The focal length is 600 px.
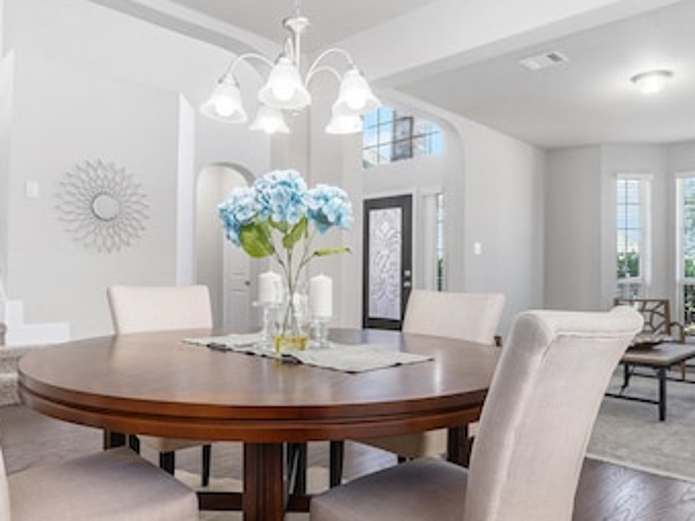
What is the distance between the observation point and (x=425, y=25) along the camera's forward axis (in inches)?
136

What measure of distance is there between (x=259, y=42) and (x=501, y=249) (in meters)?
3.60

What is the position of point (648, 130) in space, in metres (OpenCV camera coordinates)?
(3.06, -1.32, 6.19)

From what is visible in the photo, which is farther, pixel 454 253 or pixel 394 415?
pixel 454 253

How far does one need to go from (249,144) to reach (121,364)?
5292mm

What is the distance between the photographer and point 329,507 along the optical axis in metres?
1.33

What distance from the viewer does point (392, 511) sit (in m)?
1.27

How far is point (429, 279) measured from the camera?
24.4 feet

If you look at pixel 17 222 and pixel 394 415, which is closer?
pixel 394 415

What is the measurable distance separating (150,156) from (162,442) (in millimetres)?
3950

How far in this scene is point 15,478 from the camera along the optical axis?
4.55 ft

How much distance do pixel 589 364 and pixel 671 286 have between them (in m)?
6.42

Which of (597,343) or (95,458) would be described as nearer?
(597,343)

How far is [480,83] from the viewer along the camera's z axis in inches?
188

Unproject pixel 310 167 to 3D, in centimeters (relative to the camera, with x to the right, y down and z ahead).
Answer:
(-26, -64, 416)

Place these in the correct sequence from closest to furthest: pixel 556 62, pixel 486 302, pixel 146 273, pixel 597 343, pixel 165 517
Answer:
pixel 597 343, pixel 165 517, pixel 486 302, pixel 556 62, pixel 146 273

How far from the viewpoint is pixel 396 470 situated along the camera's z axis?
1501 millimetres

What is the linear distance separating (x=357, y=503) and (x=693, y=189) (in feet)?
22.0

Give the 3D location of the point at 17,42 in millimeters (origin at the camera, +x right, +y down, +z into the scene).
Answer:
(-2721, -1791, 4949)

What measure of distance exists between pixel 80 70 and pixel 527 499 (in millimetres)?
5081

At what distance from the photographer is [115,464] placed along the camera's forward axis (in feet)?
4.90

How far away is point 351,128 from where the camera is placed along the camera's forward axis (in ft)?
7.50

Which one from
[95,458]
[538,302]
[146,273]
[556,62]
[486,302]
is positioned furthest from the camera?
[538,302]
